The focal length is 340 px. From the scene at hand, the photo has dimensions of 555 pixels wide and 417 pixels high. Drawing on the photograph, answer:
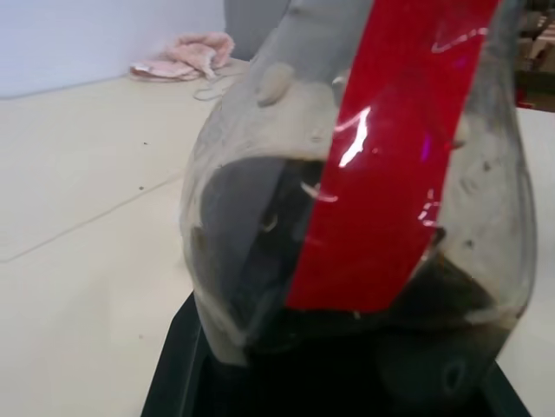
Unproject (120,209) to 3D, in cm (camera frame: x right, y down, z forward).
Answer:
(-12.6, -0.1, 27.5)

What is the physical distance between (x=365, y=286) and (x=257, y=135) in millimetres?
45

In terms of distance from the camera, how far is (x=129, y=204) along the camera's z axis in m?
0.281

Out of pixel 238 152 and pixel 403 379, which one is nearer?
pixel 403 379

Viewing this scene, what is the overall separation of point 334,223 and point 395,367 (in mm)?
28

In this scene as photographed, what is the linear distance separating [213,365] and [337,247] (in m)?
0.032

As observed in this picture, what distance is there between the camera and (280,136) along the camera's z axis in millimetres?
83

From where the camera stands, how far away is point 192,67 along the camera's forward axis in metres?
0.645

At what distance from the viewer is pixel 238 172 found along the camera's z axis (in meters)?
0.085

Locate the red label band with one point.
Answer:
(390, 165)

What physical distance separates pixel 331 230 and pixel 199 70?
0.659 m

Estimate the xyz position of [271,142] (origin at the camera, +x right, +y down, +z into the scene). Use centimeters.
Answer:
(-0.1, -1.7, 8.3)

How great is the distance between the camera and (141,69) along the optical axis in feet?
2.018

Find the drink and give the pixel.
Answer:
(259, 243)

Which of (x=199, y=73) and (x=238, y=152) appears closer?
(x=238, y=152)

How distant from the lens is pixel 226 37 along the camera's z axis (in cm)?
72.8

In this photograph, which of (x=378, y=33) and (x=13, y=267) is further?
(x=13, y=267)

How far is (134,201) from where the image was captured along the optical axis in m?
0.284

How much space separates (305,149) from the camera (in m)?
0.076
